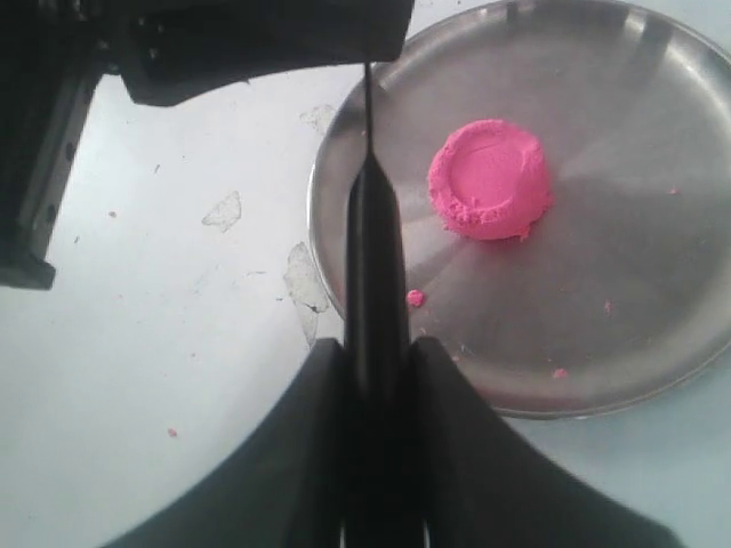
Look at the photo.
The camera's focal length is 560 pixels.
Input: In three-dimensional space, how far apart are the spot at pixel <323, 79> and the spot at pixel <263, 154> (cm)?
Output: ~7.5 centimetres
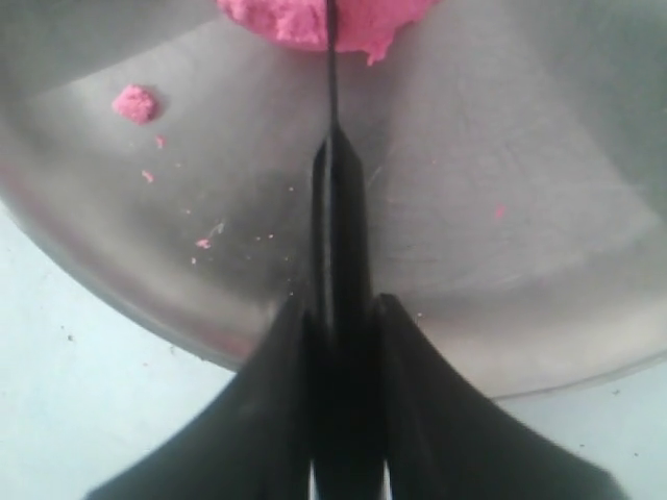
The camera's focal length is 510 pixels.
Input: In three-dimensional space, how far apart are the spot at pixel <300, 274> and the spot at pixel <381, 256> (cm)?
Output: ~2.3 centimetres
